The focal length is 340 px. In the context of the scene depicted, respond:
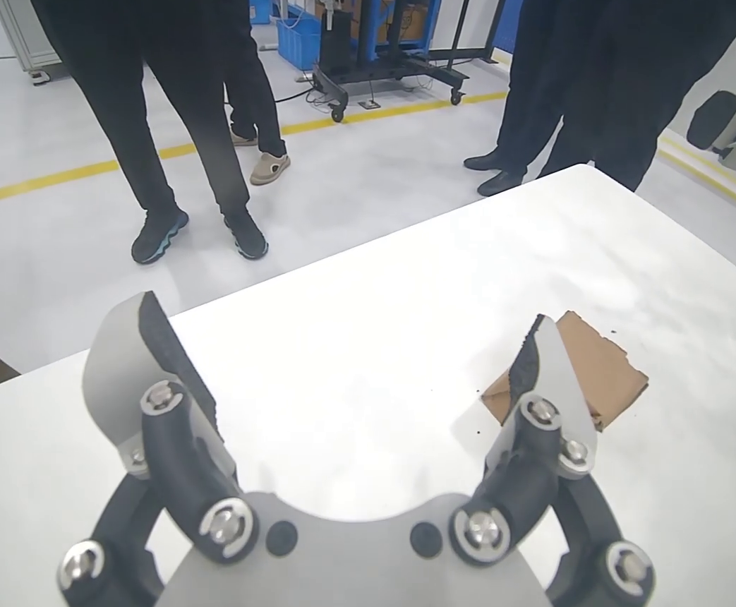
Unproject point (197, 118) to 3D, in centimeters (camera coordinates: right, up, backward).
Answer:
(-46.9, 50.9, -89.1)

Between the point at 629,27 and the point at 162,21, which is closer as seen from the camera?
the point at 162,21

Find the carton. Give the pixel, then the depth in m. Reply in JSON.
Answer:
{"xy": [605, 365], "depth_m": 0.274}

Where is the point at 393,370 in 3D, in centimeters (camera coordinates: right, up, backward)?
(2.4, -6.4, -32.8)

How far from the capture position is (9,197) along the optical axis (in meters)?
1.224

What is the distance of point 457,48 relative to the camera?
302.2 cm

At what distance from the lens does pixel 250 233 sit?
118.8cm

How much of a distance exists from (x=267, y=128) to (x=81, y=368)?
1.454m

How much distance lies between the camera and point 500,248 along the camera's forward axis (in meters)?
0.468

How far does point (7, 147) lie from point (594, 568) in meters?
2.370

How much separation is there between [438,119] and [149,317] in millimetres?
2475

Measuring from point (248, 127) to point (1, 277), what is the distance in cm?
116.1

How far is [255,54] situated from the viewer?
1268 mm

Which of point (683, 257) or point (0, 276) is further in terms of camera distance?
point (0, 276)

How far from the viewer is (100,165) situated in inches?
55.63

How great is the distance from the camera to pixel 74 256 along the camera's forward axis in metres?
1.087

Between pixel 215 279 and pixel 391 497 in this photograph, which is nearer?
pixel 391 497

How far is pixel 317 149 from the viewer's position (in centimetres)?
176.1
